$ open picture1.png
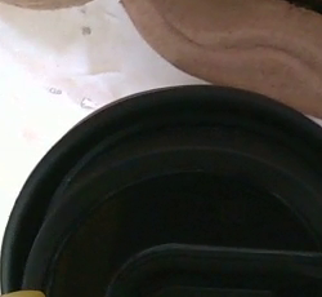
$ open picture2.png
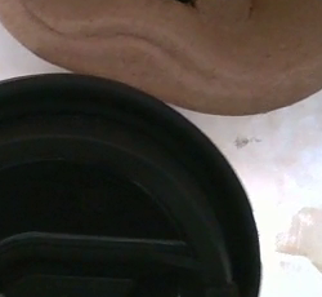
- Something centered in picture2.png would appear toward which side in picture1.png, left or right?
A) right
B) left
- A
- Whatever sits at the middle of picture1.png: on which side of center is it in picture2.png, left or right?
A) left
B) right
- A
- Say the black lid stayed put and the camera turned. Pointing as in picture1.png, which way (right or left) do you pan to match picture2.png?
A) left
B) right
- B
